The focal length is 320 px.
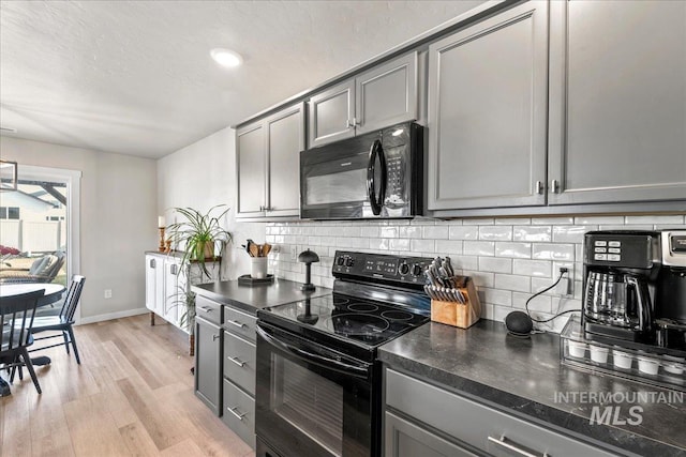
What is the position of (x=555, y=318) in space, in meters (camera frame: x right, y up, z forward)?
(0.92, -0.39, 1.36)

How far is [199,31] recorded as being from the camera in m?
1.71

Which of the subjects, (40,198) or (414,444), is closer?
(414,444)

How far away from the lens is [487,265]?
1560mm

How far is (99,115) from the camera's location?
9.85 ft

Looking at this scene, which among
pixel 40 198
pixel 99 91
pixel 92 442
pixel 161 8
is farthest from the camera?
pixel 40 198

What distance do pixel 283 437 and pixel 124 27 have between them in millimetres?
2294

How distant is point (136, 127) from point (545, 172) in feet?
12.5

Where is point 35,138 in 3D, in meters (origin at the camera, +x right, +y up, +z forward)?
(-3.70, 1.08, 3.80)

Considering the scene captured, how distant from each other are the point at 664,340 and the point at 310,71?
2205 mm

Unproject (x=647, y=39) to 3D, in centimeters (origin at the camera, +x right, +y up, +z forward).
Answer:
(94, 58, 97)

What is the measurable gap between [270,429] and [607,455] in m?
1.45

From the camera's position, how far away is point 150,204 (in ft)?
16.1

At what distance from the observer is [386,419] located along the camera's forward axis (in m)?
1.17

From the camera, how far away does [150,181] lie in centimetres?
489

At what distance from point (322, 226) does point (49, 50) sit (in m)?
1.99

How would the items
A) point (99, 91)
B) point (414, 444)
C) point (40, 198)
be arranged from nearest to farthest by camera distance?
point (414, 444), point (99, 91), point (40, 198)

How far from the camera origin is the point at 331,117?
1887 mm

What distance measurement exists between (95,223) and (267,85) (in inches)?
144

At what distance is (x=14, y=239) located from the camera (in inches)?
151

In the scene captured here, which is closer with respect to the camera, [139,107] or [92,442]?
[92,442]

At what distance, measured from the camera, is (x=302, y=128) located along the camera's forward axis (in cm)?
205

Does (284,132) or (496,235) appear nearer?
(496,235)
